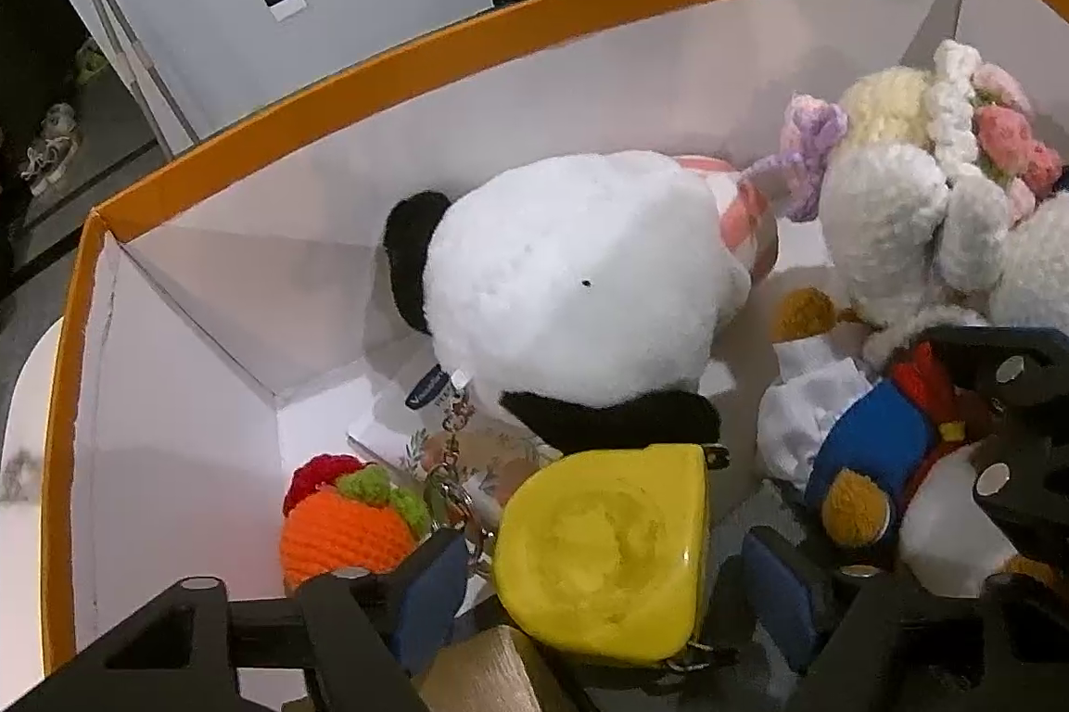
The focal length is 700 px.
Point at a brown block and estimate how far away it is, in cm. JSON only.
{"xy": [485, 680], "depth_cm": 12.9}
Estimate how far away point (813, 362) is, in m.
0.167
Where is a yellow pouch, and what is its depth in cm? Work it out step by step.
Location: (605, 554)
Opposite edges: (491, 555), (707, 555)
Span in pixels = 707 - 491 = 216 px
Real span ≈ 5.0 cm
Distance from the camera = focal length · real span / span in pixels = 700 · 5.0 / 216 = 16.2 cm
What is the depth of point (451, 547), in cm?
12.9
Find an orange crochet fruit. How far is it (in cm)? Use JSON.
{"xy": [350, 527], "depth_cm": 18.4}
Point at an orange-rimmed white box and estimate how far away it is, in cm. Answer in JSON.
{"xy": [464, 34], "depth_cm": 16.3}
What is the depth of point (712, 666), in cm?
15.3
